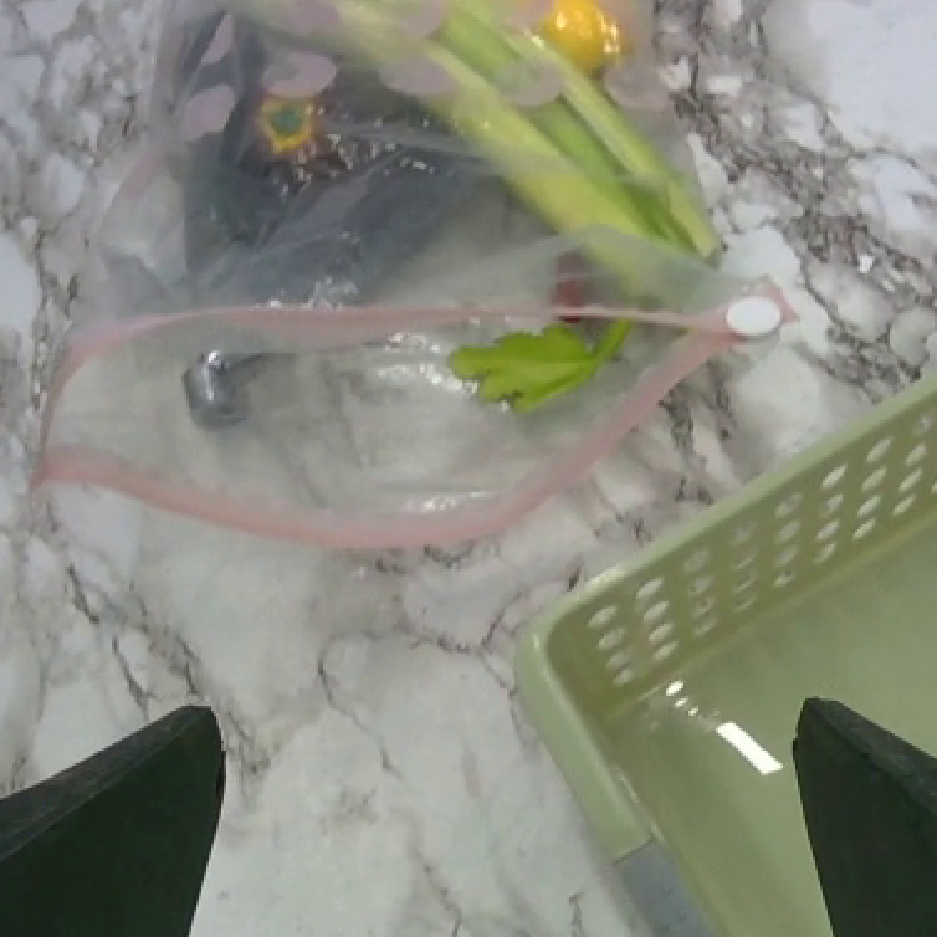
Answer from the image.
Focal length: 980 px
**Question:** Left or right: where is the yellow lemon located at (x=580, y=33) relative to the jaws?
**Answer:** right

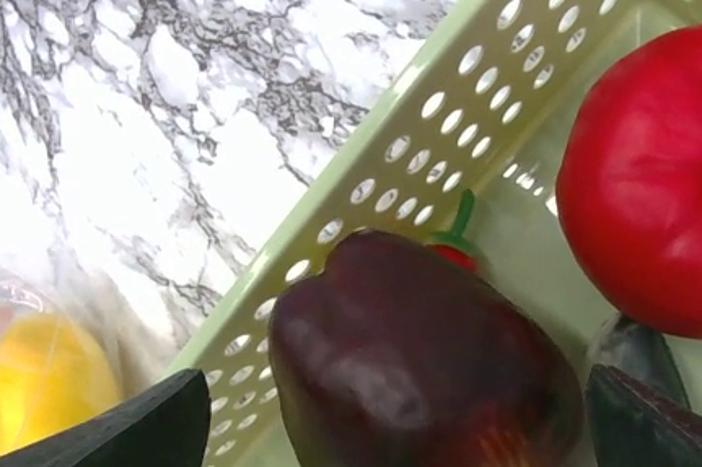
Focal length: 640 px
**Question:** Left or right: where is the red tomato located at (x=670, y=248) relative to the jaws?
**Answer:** right

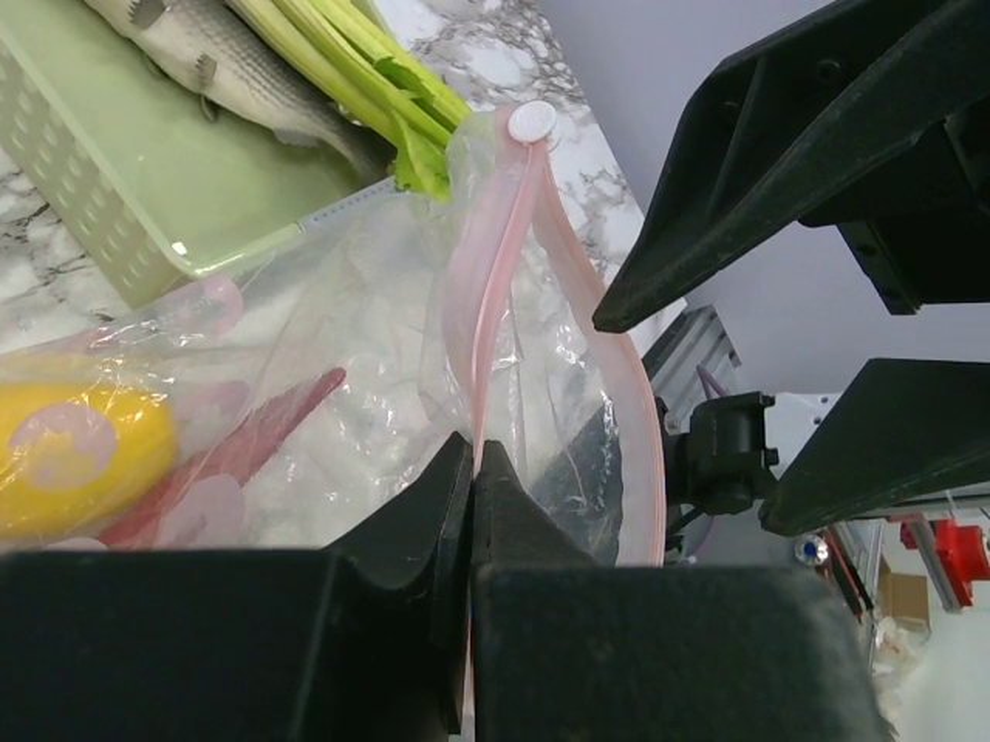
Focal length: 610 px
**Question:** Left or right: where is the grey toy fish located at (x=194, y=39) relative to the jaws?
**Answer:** left

